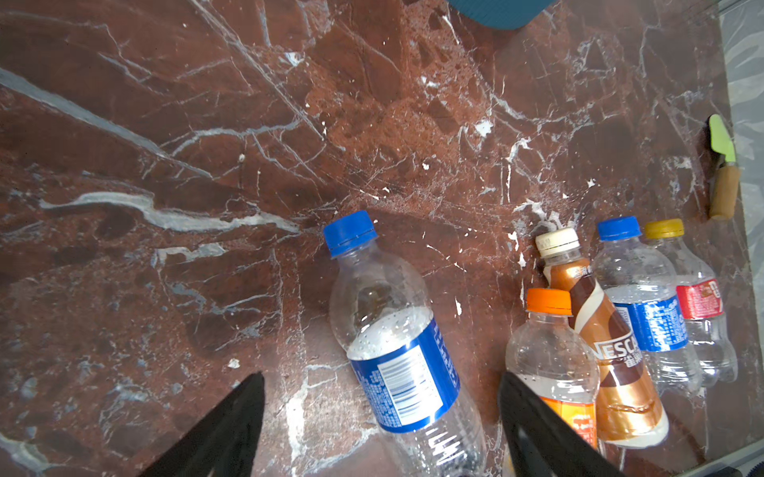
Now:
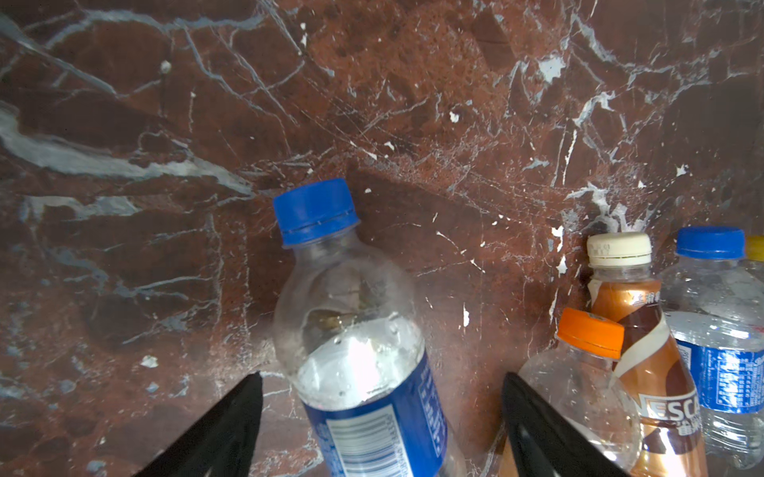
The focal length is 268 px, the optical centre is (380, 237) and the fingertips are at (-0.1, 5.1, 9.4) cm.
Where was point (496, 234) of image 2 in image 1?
[469, 242]
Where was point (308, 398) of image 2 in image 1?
[362, 354]
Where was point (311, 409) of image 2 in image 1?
[363, 361]
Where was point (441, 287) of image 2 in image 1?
[436, 286]
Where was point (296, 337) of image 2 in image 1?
[348, 320]
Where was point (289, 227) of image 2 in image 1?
[336, 243]
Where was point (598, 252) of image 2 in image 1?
[543, 245]
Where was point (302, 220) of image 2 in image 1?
[343, 237]
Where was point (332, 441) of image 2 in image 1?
[383, 381]
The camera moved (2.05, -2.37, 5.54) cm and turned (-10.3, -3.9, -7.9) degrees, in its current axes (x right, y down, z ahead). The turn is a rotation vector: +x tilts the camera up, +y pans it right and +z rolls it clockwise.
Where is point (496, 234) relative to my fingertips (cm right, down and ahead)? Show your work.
Match in image 1: (469, 242)
Lens distortion: small
Without the rotation = (469, 242) rotated by (10.3, 3.9, 7.9) degrees = (492, 207)
Disparity in y = 207 - 234 = -27 px
Pixels from centre = 207 - 237 = -30 px
Depth = (focal length * move down - pixels from centre * move ahead) / disparity = (268 * (-2.37) - (-30) * 5.54) / (-27) = (-635.16 - (-166.2)) / (-27) = -468.96 / (-27) = 17.4 cm
Right of the camera = (x - centre x) * depth / focal length = (496 - 380) * 17.4 / 268 = 7.5 cm
Down from the camera = (y - centre y) * depth / focal length = (234 - 237) * 17.4 / 268 = -0.2 cm
Offset = (right, down, depth) - fingertips = (7.5, -0.2, 17.4) - (-0.1, 5.1, 9.4) = (7.6, -5.3, 8.0) cm
Would the fingertips close on that exact spot? no
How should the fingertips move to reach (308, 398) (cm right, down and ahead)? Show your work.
Match in image 1: (362, 354)
Lens distortion: small
Without the rotation = (362, 354) rotated by (10.3, 3.9, 7.9) degrees = (369, 298)
Disparity in y = 298 - 398 = -100 px
Pixels from centre = 298 - 237 = 61 px
Depth = (focal length * move down - pixels from centre * move ahead) / disparity = (268 * (-2.37) - 61 * 5.54) / (-100) = (-635.16 - 337.94) / (-100) = -973.1 / (-100) = 9.7 cm
Right of the camera: about -2.6 cm
Down from the camera: about 5.5 cm
Offset = (right, down, depth) - fingertips = (-2.6, 5.5, 9.7) - (-0.1, 5.1, 9.4) = (-2.5, 0.4, 0.3) cm
Would the fingertips close on that exact spot? maybe
